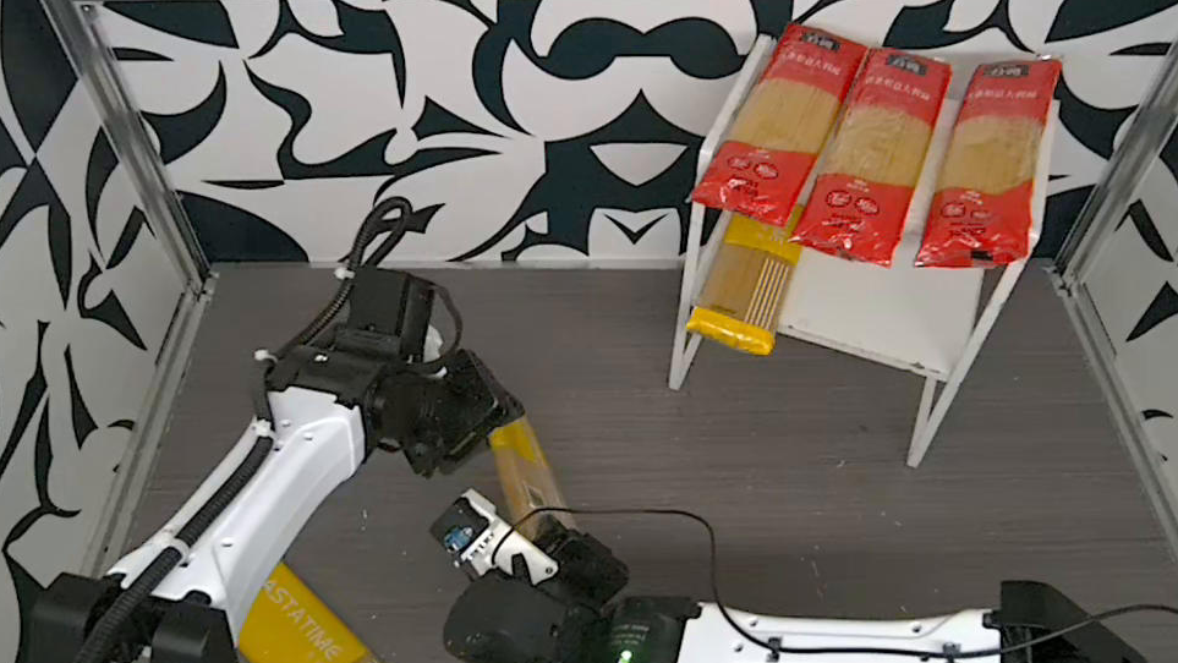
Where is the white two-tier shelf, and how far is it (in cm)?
(750, 284), 97.1 cm
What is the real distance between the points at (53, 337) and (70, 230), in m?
0.126
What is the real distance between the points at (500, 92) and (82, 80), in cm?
46.3
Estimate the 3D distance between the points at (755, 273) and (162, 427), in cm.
72.5
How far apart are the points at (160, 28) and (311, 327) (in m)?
0.539
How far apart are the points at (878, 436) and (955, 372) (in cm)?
18.5
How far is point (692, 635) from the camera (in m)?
0.556
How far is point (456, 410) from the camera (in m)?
0.774
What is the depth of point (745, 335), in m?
0.931
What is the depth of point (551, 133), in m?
1.136
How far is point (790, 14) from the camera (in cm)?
102.4
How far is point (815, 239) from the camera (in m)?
0.782
